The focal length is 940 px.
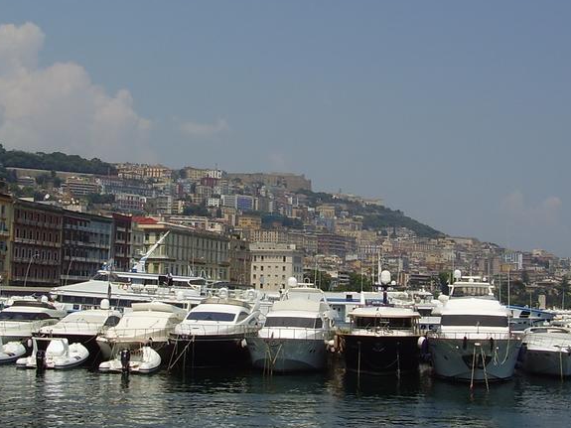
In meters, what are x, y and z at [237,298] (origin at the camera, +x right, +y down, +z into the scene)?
(-3.62, 6.46, 71.99)

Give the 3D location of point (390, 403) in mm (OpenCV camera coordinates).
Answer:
(4866, 8764, 43316)

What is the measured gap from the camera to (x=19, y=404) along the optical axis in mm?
39442

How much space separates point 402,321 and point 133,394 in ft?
58.1

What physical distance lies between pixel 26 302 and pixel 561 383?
132ft

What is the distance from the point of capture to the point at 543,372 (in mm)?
56626

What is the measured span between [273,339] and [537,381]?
1566 centimetres

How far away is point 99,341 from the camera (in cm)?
5614

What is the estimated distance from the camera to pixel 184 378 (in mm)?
50179

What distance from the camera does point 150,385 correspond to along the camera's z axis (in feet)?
155

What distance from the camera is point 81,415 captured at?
122 feet

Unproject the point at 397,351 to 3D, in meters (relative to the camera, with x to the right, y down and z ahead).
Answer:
(6.42, 7.85, 53.56)

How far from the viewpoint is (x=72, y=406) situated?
129 feet

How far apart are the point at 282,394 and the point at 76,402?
986 cm

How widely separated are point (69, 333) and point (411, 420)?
26.7m

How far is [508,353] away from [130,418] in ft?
75.2

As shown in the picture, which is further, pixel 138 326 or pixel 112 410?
pixel 138 326

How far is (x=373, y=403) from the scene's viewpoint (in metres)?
43.2

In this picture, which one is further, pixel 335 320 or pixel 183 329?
pixel 335 320

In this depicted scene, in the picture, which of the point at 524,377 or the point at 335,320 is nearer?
the point at 524,377

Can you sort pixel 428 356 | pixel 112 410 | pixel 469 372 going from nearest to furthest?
pixel 112 410, pixel 469 372, pixel 428 356

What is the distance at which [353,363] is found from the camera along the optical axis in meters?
54.8

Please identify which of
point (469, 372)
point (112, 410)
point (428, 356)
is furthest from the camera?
point (428, 356)
